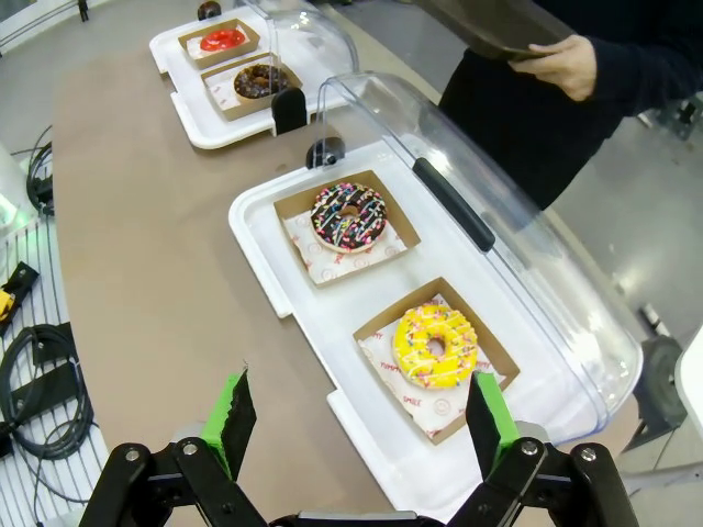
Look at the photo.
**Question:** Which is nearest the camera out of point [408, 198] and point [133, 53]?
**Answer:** Point [408, 198].

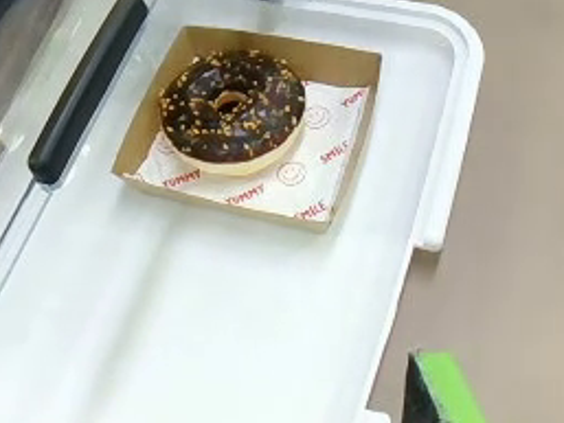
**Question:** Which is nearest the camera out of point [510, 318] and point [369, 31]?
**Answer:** Point [510, 318].

